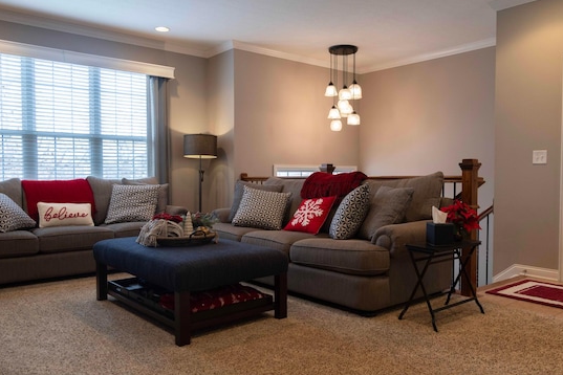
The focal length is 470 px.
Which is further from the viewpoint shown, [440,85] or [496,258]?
[440,85]

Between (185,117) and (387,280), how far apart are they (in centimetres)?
381

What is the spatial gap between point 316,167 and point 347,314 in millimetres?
3631

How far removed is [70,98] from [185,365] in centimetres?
388

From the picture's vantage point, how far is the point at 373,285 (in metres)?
2.99

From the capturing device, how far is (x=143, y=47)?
5.67 meters

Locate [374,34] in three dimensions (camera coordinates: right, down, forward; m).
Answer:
(1.06, -1.73, 5.30)

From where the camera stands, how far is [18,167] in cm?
489

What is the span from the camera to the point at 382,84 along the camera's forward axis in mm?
6732

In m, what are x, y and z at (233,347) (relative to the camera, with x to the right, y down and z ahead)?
(-0.26, 0.85, 2.52)

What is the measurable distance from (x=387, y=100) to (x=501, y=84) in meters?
2.43

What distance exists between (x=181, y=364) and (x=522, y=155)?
342cm

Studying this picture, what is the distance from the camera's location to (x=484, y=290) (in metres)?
3.69

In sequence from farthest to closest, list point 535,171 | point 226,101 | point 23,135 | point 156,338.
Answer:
point 226,101 → point 23,135 → point 535,171 → point 156,338

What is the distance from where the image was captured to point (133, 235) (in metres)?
4.60

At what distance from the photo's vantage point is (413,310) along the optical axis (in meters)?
3.16

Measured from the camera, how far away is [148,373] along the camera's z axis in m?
2.21

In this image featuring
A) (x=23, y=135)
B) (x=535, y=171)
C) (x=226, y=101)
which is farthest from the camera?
(x=226, y=101)

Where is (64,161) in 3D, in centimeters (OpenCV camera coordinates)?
(-233, -28, 517)

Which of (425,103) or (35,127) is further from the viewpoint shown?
(425,103)

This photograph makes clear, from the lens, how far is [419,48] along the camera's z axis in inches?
233

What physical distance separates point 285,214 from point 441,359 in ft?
7.38

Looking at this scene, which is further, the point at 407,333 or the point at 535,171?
the point at 535,171
